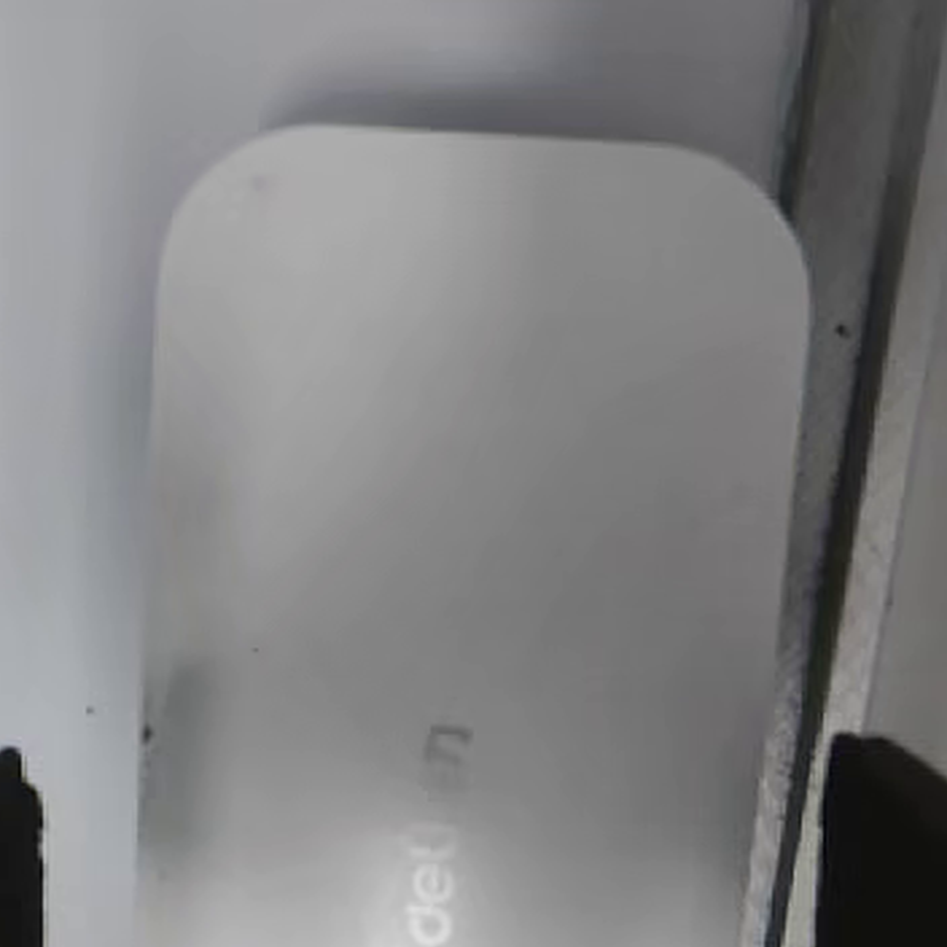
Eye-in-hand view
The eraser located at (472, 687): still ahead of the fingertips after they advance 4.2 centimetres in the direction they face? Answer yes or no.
no
